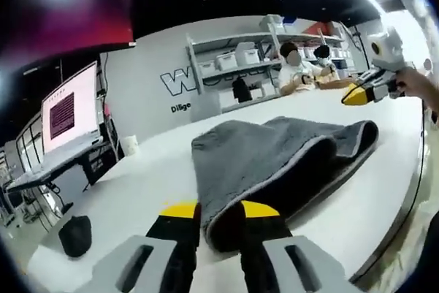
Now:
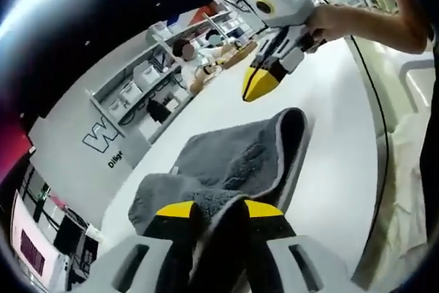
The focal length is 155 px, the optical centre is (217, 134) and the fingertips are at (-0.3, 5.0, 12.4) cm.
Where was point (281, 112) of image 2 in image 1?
[366, 121]
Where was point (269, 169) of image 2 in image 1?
[345, 150]
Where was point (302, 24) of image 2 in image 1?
[394, 72]
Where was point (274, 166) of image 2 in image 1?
[350, 150]
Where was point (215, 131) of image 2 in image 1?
[298, 119]
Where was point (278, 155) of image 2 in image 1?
[355, 144]
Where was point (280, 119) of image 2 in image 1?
[363, 123]
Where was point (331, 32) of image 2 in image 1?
[410, 90]
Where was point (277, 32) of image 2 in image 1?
[377, 70]
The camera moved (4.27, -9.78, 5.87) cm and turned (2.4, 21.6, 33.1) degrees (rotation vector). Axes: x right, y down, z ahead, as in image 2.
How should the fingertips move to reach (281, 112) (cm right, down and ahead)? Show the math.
Match in image 1: (366, 121)
Lens distortion: too large to triangulate
Depth ~ 18.2 cm
Right of the camera ~ 8.1 cm
Down from the camera ~ -2.7 cm
From the fingertips = (right, down, depth) - fingertips = (8.1, -2.7, 18.2) - (-0.3, 5.0, 12.4) = (8.4, -7.7, 5.8) cm
Would closing now pinch that exact spot? no
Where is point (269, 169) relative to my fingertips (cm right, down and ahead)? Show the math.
Match in image 1: (345, 150)
Lens distortion: too large to triangulate
Depth ~ 17.1 cm
Right of the camera ~ 6.0 cm
Down from the camera ~ 4.0 cm
From the fingertips = (right, down, depth) - fingertips = (6.0, 4.0, 17.1) - (-0.3, 5.0, 12.4) = (6.3, -1.0, 4.7) cm
Would closing now pinch that exact spot? no
